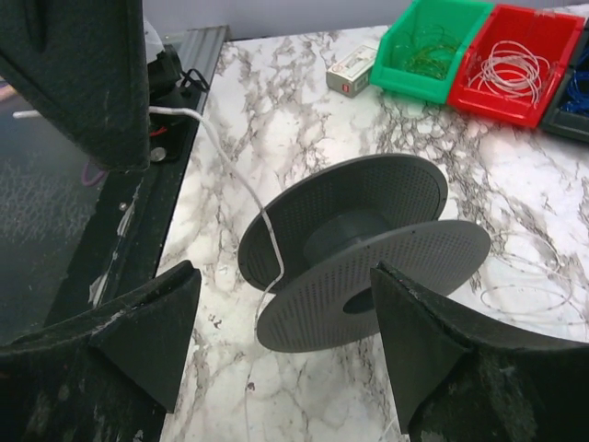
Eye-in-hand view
| nearest pick (the surface at (225, 60), the surface at (478, 176)) | the surface at (478, 176) |
| nearest pick (the surface at (401, 390), the surface at (434, 368)) | the surface at (434, 368) |
| nearest pick (the surface at (331, 391), the surface at (541, 87)) | the surface at (331, 391) |
| depth to the surface at (98, 323) | 8.6 cm |
| distance the surface at (331, 391) to the surface at (478, 176) | 32.8 cm |
| est. distance the surface at (541, 87) to the surface at (434, 368) | 61.1 cm |
